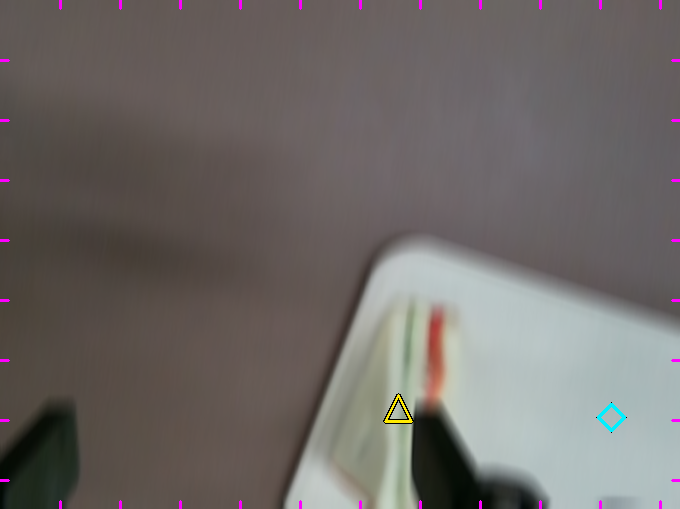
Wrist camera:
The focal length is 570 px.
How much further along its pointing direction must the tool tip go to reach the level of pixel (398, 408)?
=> Around 19.9 cm to go.
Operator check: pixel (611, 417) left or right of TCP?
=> Right, as far as I can tell.
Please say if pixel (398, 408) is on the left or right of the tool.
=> Hmm, right.
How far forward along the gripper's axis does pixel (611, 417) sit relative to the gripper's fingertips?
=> That'd be 25.3 cm.
